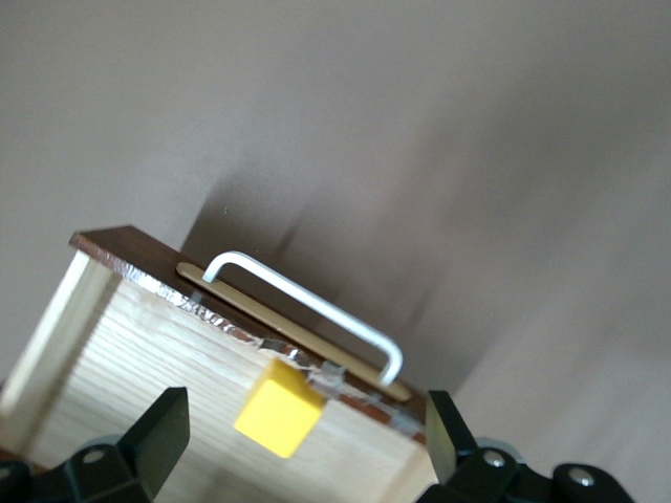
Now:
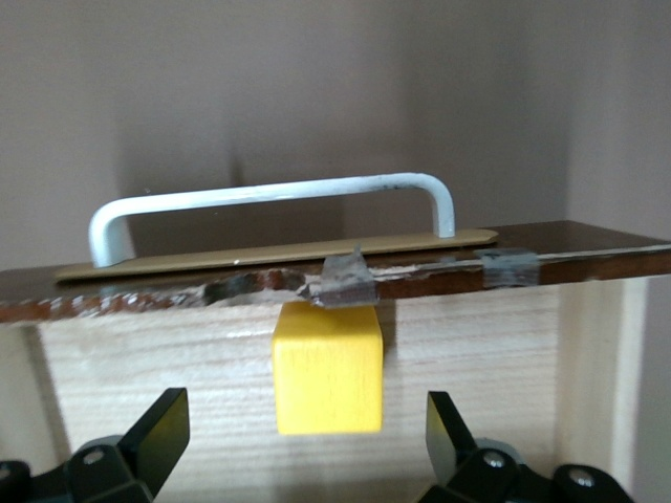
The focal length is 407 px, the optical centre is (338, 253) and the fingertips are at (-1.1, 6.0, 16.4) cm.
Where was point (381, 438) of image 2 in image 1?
[271, 460]
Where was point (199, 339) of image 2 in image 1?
[214, 340]
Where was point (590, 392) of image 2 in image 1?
out of view
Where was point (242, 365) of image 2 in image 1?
[226, 369]
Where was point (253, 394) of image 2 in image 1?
[220, 390]
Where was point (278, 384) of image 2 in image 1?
[252, 401]
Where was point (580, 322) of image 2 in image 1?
[418, 466]
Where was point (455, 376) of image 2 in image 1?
[337, 452]
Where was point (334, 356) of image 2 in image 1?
[293, 408]
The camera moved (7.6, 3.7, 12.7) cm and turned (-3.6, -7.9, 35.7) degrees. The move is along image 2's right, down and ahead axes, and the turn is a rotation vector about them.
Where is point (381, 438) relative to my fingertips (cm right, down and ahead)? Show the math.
Same point in image 1: (271, 460)
Lens distortion: small
Corrected for the turn = (271, 460) rotated by (3.6, 7.9, -35.7) degrees = (448, 415)
Parallax in x = 448 - 381 = 67 px
Pixels from centre = 448 - 338 = 110 px
Depth = (focal length · move right - pixels from centre · move ahead) / parallax = (407 · 7.6 - 110 · 12.7) / 67 = (3093.2 - 1397) / 67 = 1696.2 / 67 = 25.3 cm
Right of the camera ≈ 2.7 cm
Down from the camera ≈ 11.6 cm
From the fingertips = (right, down, depth) - fingertips = (2.7, 11.6, 25.3) - (-1.1, 6.0, 16.4) = (3.8, 5.6, 8.9) cm
Between the fingers? no
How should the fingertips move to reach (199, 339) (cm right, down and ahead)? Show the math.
Same point in image 1: (214, 340)
Lens distortion: small
Corrected for the turn = (214, 340) rotated by (3.6, 7.9, -35.7) degrees = (334, 351)
Parallax in x = 334 - 199 = 135 px
Pixels from centre = 334 - 338 = -4 px
Depth = (focal length · move right - pixels from centre · move ahead) / parallax = (407 · 7.6 - (-4) · 12.7) / 135 = (3093.2 - (-50.8)) / 135 = 3144 / 135 = 23.3 cm
Right of the camera = (x - centre x) · depth / focal length = (199 - 338) · 23.3 / 407 = -8.0 cm
Down from the camera = (y - centre y) · depth / focal length = (339 - 253) · 23.3 / 407 = 4.9 cm
From the fingertips = (right, down, depth) - fingertips = (-8.0, 4.9, 23.3) - (-1.1, 6.0, 16.4) = (-6.9, -1.1, 6.9) cm
Between the fingers? no
